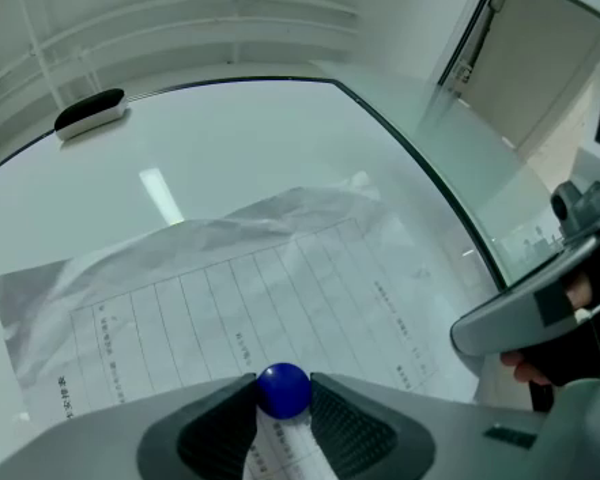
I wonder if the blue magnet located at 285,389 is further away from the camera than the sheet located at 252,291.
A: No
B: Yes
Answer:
A
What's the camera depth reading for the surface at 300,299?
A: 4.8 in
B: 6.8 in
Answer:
A
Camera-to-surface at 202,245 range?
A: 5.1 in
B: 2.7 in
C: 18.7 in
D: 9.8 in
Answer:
A
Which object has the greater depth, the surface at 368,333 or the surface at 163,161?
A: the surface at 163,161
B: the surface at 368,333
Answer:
A
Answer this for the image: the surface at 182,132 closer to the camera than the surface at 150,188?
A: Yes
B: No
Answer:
B
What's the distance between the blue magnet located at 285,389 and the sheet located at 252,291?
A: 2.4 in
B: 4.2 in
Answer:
A
